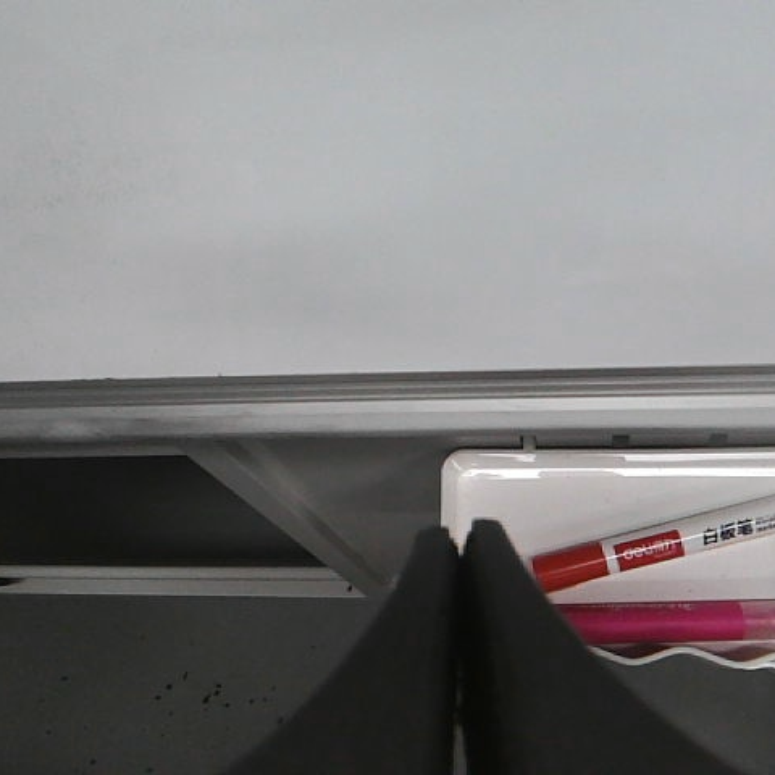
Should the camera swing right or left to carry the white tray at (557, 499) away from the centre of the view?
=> Left.
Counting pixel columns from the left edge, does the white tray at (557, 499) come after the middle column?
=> Yes.
